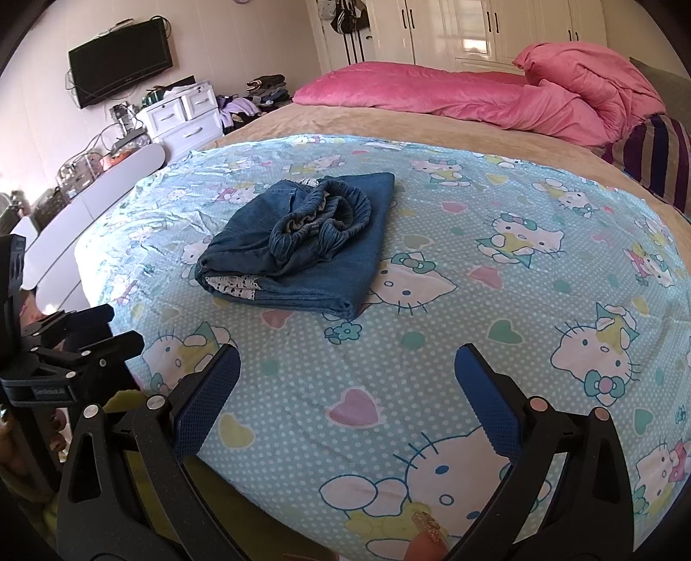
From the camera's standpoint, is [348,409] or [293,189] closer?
[348,409]

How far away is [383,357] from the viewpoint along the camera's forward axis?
0.18 metres

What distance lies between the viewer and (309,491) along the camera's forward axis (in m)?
0.13

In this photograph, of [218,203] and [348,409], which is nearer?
[348,409]

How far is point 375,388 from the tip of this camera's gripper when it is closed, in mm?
59

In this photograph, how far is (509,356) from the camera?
16.5 centimetres

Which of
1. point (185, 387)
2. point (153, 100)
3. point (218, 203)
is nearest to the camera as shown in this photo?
point (185, 387)

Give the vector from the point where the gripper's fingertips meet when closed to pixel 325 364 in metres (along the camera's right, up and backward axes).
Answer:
(-0.016, -0.029, -0.058)

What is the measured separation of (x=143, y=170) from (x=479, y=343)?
5.698 ft

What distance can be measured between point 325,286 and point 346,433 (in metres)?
0.12

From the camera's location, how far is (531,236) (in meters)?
0.25

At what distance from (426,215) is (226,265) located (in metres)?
0.23

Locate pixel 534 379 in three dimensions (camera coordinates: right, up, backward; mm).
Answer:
(136, -75, -146)

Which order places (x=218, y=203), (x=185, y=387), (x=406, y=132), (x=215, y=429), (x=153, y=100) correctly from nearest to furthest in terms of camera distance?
(x=185, y=387) → (x=215, y=429) → (x=218, y=203) → (x=406, y=132) → (x=153, y=100)

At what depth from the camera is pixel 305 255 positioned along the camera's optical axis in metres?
0.24

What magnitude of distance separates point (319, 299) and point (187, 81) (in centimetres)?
203.7

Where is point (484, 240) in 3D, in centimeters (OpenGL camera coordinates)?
(15.3, 3.8, -26.3)

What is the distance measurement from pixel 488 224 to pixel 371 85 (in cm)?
92.8

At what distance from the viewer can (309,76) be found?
102.90 inches

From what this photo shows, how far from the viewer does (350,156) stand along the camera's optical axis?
49.2 cm

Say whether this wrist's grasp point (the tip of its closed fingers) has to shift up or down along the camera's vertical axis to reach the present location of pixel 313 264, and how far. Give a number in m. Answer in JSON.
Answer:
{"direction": "up", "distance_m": 0.047}

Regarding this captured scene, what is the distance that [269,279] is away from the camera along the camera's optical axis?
23.9cm

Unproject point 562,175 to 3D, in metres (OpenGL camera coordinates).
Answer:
(0.401, 0.184, -0.344)

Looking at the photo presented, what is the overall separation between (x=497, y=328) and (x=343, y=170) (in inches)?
14.33

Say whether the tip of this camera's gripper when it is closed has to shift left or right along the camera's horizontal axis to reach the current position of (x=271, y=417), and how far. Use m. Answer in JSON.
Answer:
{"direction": "left", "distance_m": 0.054}

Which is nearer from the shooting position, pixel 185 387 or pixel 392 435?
pixel 185 387

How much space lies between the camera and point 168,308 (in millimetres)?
263
